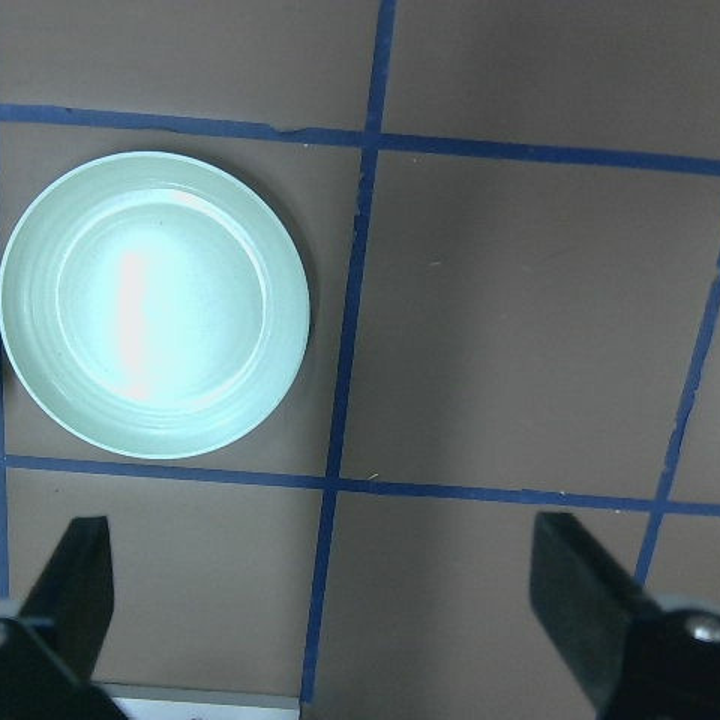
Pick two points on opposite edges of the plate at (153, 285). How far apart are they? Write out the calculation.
Real span ≈ 19.7 cm
Edges: (153, 152), (153, 458)
Apparent span = 458 - 152 = 306 px
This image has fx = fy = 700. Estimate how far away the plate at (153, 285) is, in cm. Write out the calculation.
Depth = focal length * real span / apparent span = 700 * 19.7 / 306 = 45.1 cm
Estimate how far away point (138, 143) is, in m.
0.438
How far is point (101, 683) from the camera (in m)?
0.557
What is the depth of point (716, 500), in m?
0.505
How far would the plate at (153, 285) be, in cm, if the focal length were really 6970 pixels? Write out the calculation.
Depth = focal length * real span / apparent span = 6970 * 19.7 / 306 = 448.7 cm
